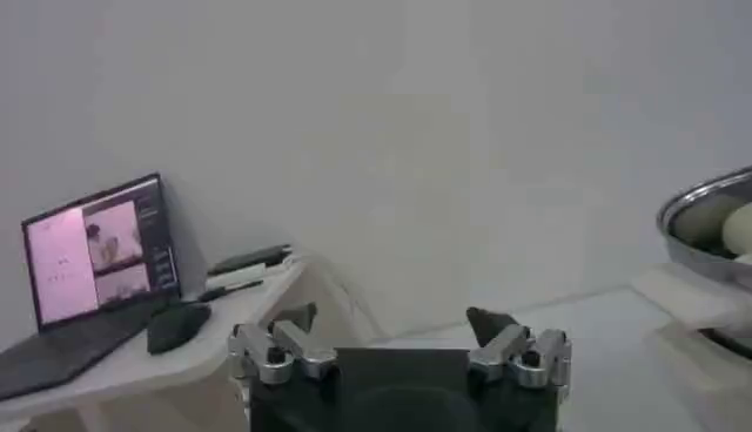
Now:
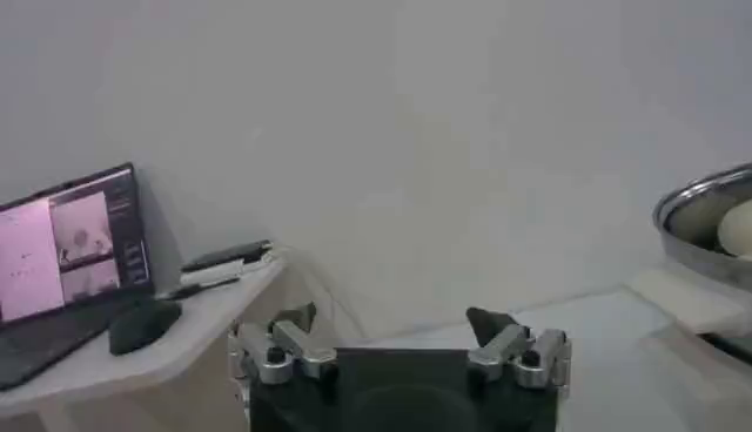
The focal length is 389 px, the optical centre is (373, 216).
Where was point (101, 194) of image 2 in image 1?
[131, 202]
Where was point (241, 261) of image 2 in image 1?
[263, 264]
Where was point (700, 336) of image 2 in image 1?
[702, 333]
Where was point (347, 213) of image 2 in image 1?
[363, 216]
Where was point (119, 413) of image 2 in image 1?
[149, 410]
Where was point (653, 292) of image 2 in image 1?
[655, 293]
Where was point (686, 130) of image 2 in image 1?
[696, 131]
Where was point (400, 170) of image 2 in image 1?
[413, 175]
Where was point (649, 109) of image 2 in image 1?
[658, 111]
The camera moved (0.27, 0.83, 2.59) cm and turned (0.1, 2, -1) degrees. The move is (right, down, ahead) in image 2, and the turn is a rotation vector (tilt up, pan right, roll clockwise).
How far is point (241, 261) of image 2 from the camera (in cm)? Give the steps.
In image 1: (263, 264)
Lens distortion: small
With the camera's turn undone = (263, 264) rotated by (-0.1, -2, 1) degrees = (247, 263)
Parallax in x = 247 − 241 = 6 px, too small to triangulate
Estimated depth ≈ 66.3 cm
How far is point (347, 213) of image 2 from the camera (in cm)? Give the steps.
In image 1: (363, 216)
Lens distortion: small
With the camera's turn undone = (363, 216) rotated by (-0.1, -2, 1) degrees = (349, 216)
Parallax in y = 216 − 213 = 3 px, too small to triangulate
Estimated depth ≈ 70.1 cm
